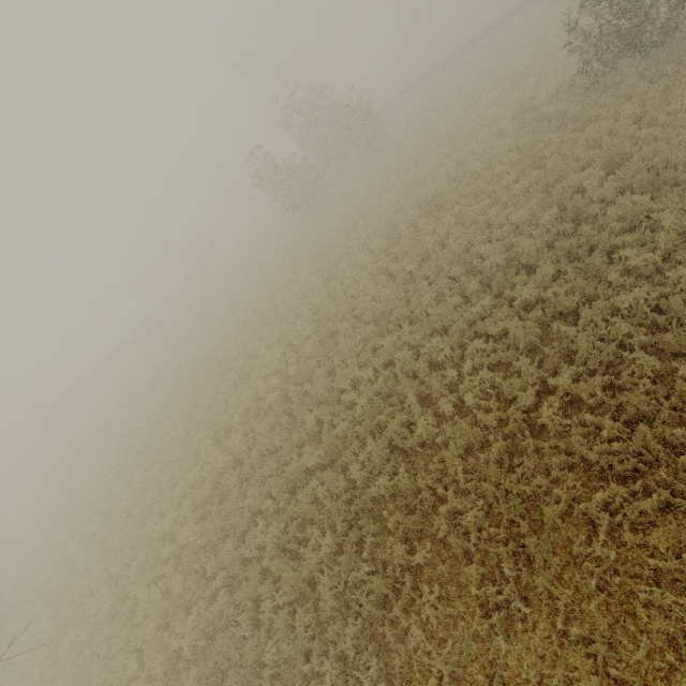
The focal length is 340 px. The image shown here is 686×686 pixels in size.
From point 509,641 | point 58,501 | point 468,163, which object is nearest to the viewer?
point 509,641

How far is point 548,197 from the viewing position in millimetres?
10500

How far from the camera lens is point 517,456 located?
6965 mm

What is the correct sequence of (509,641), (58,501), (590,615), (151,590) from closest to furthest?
(590,615)
(509,641)
(151,590)
(58,501)

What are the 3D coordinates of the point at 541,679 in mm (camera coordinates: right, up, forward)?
(2840, -4799, 4898)

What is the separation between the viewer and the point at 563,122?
13391 mm

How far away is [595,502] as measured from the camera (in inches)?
219

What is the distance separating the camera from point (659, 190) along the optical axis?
8.93 m

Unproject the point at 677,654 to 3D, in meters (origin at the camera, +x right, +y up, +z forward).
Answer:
(4.26, -3.96, 4.36)

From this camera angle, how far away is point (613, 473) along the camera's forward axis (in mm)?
5879

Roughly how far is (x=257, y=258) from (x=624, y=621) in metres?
25.9

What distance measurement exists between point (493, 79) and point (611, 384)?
2242cm

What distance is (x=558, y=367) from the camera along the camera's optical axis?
7.61m

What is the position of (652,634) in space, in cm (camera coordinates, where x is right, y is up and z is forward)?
(413, -388, 458)

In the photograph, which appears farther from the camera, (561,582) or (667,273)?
(667,273)

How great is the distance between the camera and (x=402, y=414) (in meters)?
8.84

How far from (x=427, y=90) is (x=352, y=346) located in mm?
26703

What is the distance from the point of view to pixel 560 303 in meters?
8.16

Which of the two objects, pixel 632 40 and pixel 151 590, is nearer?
pixel 151 590

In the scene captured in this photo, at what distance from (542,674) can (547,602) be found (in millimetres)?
885

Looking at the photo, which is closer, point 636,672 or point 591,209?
point 636,672
